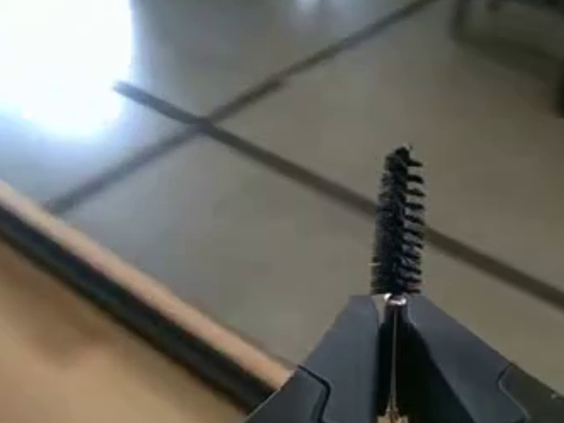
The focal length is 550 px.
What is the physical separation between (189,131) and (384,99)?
823 millimetres

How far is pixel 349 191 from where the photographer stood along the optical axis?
1852mm

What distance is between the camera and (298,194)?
6.046 ft

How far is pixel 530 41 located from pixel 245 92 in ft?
5.190

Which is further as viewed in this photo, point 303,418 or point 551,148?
point 551,148

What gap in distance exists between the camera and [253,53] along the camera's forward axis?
2.626 m

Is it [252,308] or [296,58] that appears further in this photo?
[296,58]

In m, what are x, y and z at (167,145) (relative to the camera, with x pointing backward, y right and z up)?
(-2.051, -0.404, 0.237)

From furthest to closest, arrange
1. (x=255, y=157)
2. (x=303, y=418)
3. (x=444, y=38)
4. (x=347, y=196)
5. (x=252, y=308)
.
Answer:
(x=444, y=38), (x=255, y=157), (x=347, y=196), (x=252, y=308), (x=303, y=418)

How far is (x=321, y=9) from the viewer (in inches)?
119.41

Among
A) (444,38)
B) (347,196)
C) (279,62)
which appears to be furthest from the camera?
(444,38)

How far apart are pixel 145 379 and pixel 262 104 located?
1.991m

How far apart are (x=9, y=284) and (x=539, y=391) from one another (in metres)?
0.435

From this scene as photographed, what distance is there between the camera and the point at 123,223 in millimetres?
1732

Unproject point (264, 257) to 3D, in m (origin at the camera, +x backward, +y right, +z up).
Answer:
(-1.622, -0.047, -0.134)

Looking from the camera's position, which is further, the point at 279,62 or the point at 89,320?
the point at 279,62

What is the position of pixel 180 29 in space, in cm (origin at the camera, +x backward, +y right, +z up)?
(-279.7, -48.3, 88.8)

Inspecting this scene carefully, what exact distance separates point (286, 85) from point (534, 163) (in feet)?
3.515

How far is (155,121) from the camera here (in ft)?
7.111

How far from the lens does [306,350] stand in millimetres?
1374

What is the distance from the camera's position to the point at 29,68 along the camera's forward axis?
2.468m

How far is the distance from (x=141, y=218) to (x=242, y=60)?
3.624 ft

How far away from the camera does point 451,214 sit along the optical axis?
1.772m
